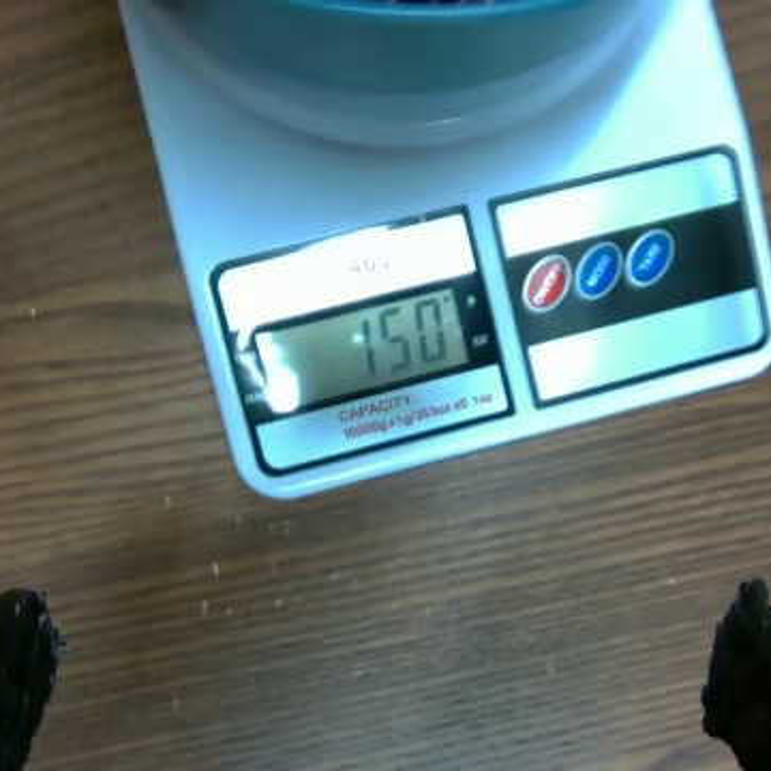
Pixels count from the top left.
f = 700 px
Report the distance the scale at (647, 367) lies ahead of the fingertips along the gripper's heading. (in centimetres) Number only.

9.9

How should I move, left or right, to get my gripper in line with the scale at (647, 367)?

right

